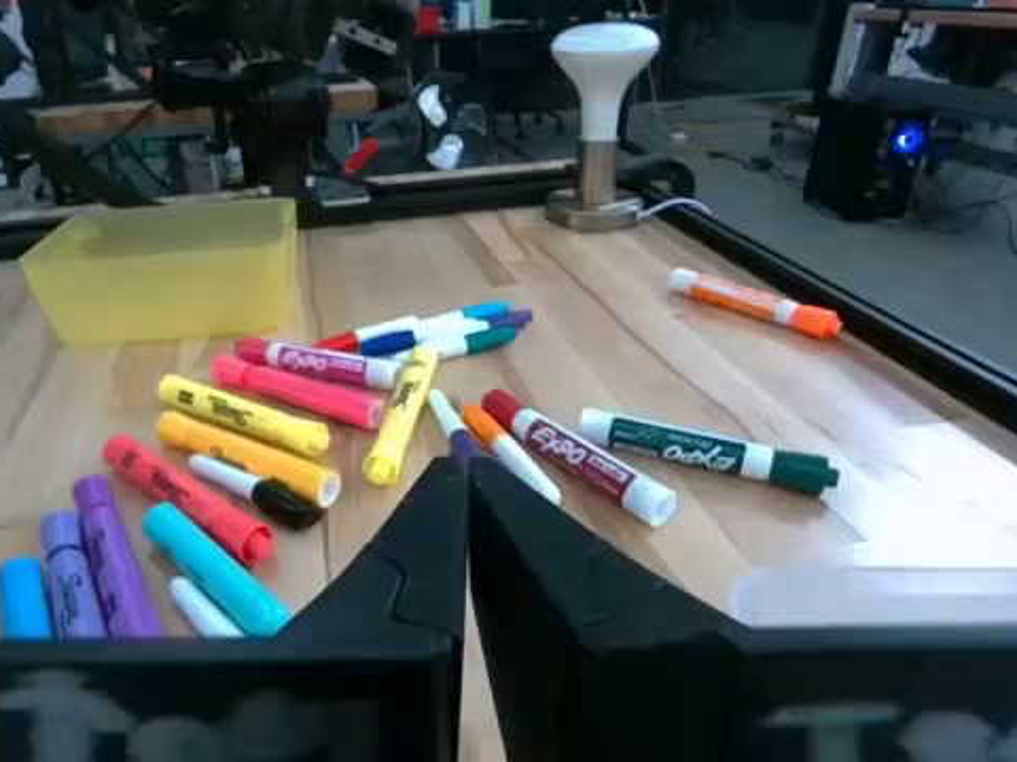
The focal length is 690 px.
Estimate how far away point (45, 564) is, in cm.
30.7
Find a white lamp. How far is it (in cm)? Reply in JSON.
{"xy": [604, 51], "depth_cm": 59.0}
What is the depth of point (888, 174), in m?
3.105
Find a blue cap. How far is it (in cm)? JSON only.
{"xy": [24, 612], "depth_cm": 26.4}
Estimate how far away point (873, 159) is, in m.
3.054
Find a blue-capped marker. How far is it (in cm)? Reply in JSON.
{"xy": [198, 557], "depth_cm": 28.7}
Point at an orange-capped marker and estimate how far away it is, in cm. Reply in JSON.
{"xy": [816, 320], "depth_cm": 44.8}
